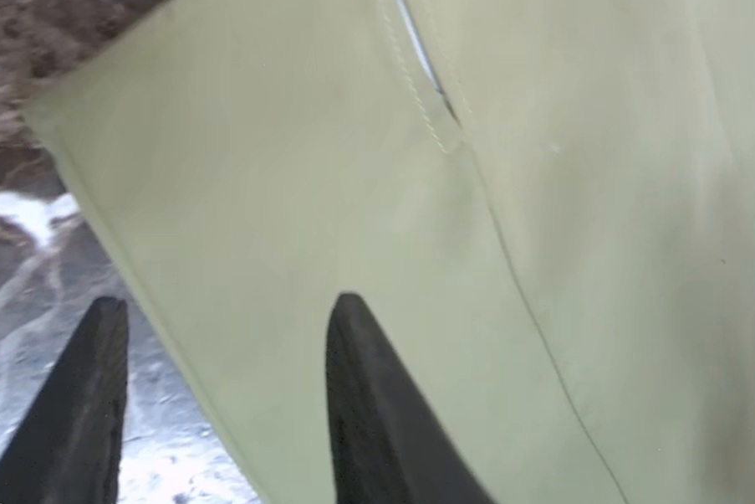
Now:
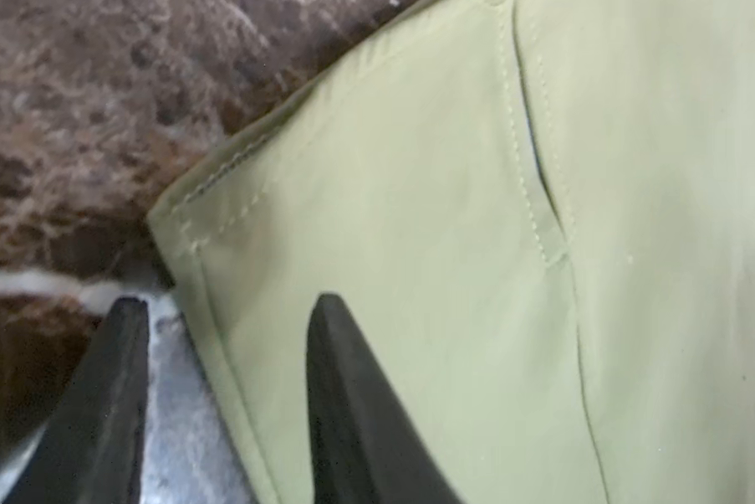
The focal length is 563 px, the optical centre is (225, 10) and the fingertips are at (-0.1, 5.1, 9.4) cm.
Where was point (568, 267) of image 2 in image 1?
[468, 153]
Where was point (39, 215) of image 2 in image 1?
out of view
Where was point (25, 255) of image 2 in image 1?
out of view
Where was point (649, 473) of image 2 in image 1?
[604, 343]
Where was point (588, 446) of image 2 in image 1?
[523, 315]
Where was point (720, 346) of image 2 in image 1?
[684, 229]
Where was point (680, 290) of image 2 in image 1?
[623, 176]
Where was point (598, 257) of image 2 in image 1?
[510, 145]
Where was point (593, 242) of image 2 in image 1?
[501, 132]
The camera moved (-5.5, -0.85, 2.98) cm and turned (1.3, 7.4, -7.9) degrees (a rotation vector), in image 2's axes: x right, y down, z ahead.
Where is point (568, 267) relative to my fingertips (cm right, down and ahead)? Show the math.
In image 1: (468, 153)
Lens distortion: small
Corrected for the turn = (468, 153) rotated by (-1.3, -7.4, 7.9) degrees = (366, 186)
Shift in x = 366 - 568 = -202 px
Pixels from centre = 366 - 225 = 141 px
Depth = (focal length × move right - pixels from centre × move ahead) / shift = (563 × (-5.5) - 141 × 2.98) / (-202) = (-3096.5 - 420.18) / (-202) = -3516.68 / (-202) = 17.4 cm
Right of the camera ≈ 10.6 cm
Down from the camera ≈ 7.4 cm
Offset = (right, down, depth) - fingertips = (10.6, 7.4, 17.4) - (-0.1, 5.1, 9.4) = (10.7, 2.3, 8.0) cm
Between the fingers? no
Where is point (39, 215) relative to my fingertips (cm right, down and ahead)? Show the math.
In image 1: out of view, so can't triangulate
Depth ≈ 9.0 cm
Right of the camera ≈ -3.0 cm
Down from the camera ≈ 3.0 cm
Offset = (right, down, depth) - fingertips = (-3.0, 3.0, 9.0) - (-0.1, 5.1, 9.4) = (-2.9, -2.1, -0.4) cm
Between the fingers? no
